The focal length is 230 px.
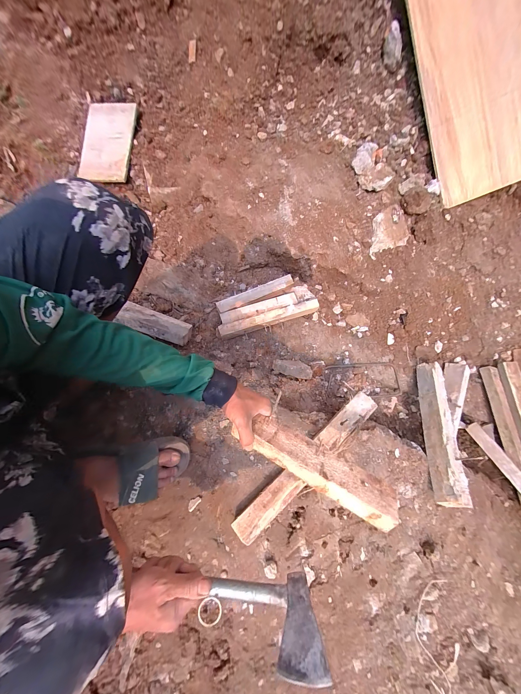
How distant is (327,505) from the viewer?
50.2cm

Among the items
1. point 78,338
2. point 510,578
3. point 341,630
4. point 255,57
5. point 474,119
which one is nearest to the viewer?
point 78,338

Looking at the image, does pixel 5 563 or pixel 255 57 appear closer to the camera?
pixel 5 563

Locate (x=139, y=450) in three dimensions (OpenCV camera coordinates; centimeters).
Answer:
(-25.5, 21.9, 47.9)

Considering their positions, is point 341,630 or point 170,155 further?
point 170,155

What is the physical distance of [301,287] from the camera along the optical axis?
2.707 ft

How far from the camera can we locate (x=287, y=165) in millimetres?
800

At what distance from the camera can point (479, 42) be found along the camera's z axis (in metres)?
0.67

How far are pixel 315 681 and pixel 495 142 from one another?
4.339ft

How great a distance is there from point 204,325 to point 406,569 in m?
0.83

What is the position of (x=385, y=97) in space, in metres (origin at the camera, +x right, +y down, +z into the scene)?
(0.437, -0.874, 0.795)

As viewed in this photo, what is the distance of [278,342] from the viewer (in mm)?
783

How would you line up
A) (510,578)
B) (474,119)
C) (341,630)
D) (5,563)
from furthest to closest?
(474,119) > (510,578) > (341,630) > (5,563)

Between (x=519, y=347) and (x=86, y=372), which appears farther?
(x=519, y=347)

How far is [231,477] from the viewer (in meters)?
0.52

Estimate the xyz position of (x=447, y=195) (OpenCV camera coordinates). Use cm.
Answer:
(64.5, -52.2, 78.2)

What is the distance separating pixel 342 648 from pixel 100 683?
0.45m

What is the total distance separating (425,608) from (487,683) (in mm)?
167

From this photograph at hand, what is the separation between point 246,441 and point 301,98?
118.3cm

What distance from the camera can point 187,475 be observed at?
20.74 inches

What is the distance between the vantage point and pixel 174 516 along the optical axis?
496mm

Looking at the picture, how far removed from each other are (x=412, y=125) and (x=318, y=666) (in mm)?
1318

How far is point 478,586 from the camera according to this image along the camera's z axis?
0.51 m
